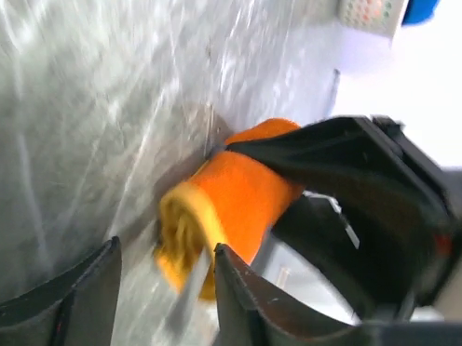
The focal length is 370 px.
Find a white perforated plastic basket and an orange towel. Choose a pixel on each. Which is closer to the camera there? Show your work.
White perforated plastic basket: pixel (373, 6), depth ~ 49.1 cm
Orange towel: pixel (234, 199), depth ~ 18.0 cm
Depths: 18.0 < 49.1
Closer: orange towel
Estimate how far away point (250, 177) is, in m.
0.19
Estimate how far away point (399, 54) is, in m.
0.70
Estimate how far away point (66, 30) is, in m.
0.10
